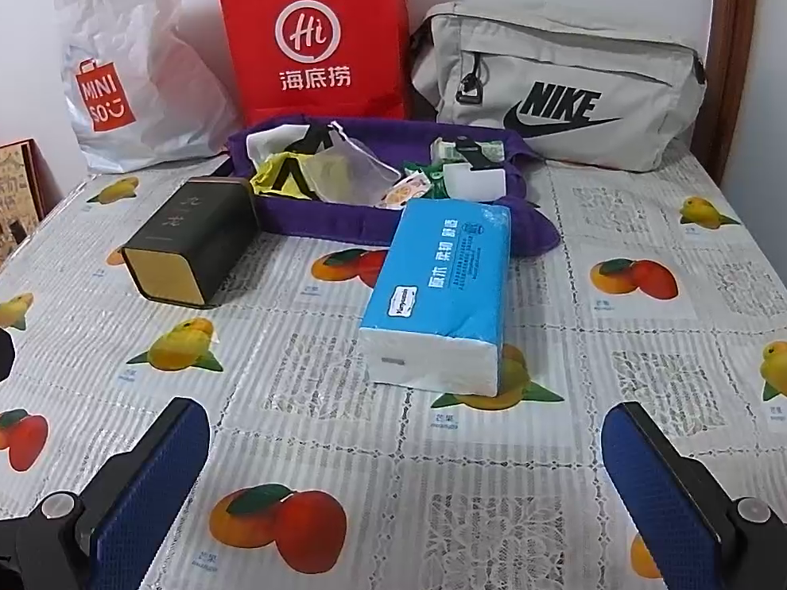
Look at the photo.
Operator: Which would take less wrapping paper to cover completely, the white plastic bag at (x=141, y=97) or the blue tissue pack?
Robot: The blue tissue pack
Operator: Pushing the grey Nike pouch from its right side in the image, would it travel toward the edge or the middle of the photo?
Robot: The middle
Operator: Which way, left or right, is the correct direction to pan the camera to centre the white plastic bag at (x=141, y=97)?
Robot: Left
Operator: If the grey Nike pouch tows the blue tissue pack behind it, which way is the pair heading in the image, right or left?
Robot: Right
Operator: Is `depth(the blue tissue pack) - depth(the grey Nike pouch)` positive or negative?
Robot: Negative
Operator: In a camera coordinate system whose z axis points into the scene, would the blue tissue pack sit at a higher z than the grey Nike pouch?
Robot: No
